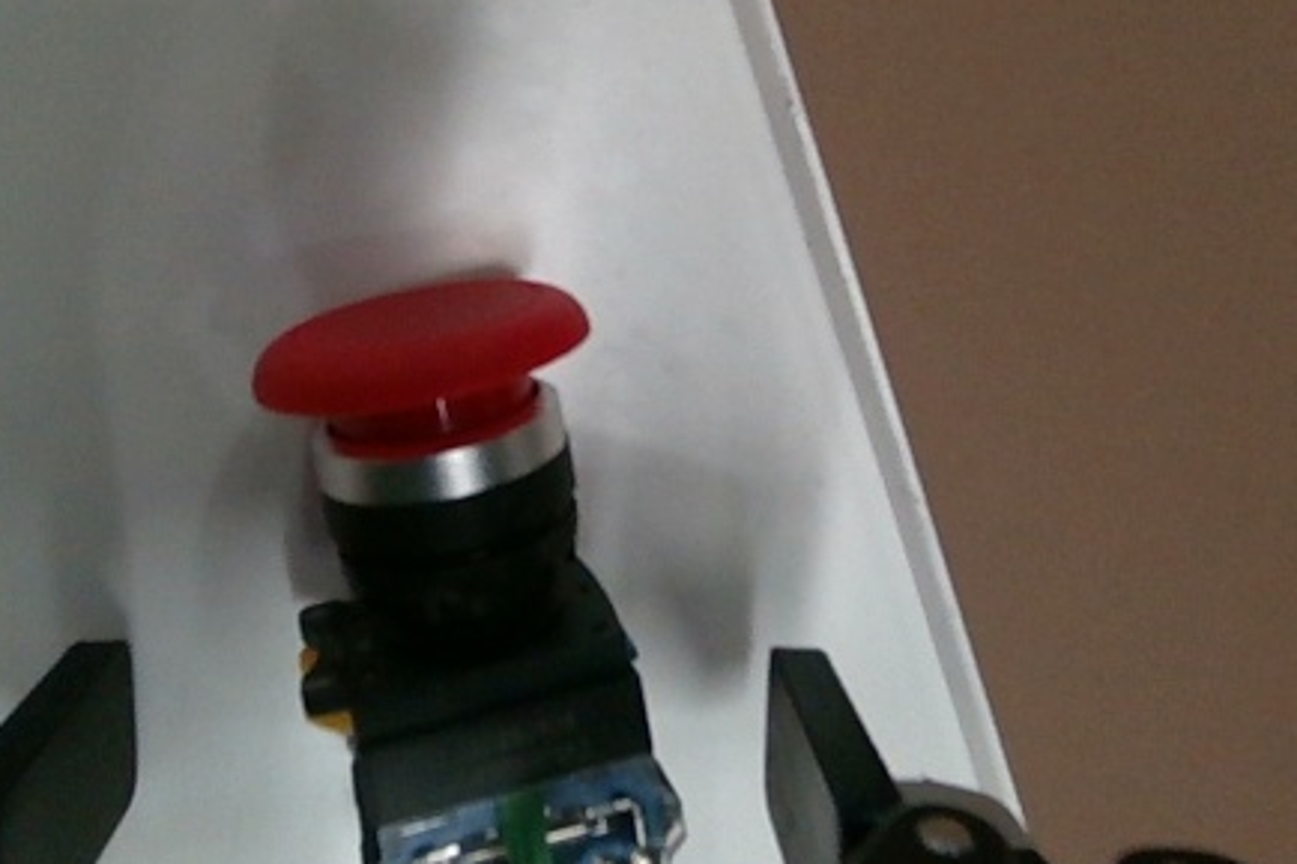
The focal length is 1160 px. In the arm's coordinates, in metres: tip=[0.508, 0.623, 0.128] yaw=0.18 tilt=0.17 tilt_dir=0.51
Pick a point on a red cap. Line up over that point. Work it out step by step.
Red cap: at (422, 369)
Where the gripper would land: (463, 682)
Offset right in the picture ≈ -0.006 m
Offset up in the picture ≈ 0.050 m
Picture right, in the arm's axes = (cos(yaw), sin(yaw)) = (cos(0.18), sin(0.18)) = (0.984, 0.179)
Picture up, in the arm's axes = (-sin(yaw), cos(yaw)) = (-0.179, 0.984)
Move = offset right × picture right + offset up × picture up = -0.006 × (0.984, 0.179) + 0.050 × (-0.179, 0.984) = (-0.015, 0.048) m
New position = tip + move = (0.508, 0.623) + (-0.015, 0.048) = (0.493, 0.671) m
Length of the move = √((-0.015)² + 0.048²) = 0.050 m
Lined up to begin with (within 0.02 m)? 0.050 ≥ 0.02, so no
